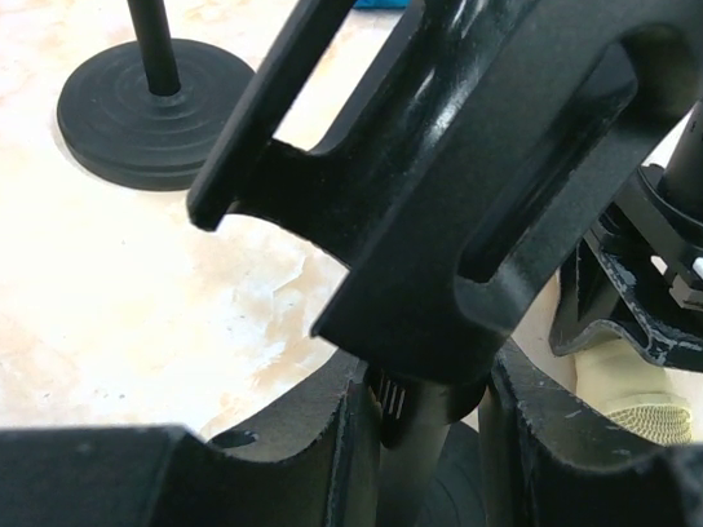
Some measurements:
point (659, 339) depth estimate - 15.0 cm
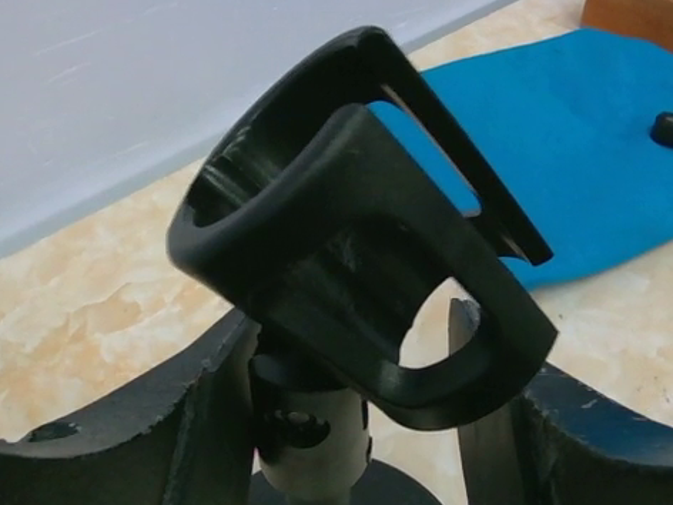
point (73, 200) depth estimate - 40.8 cm
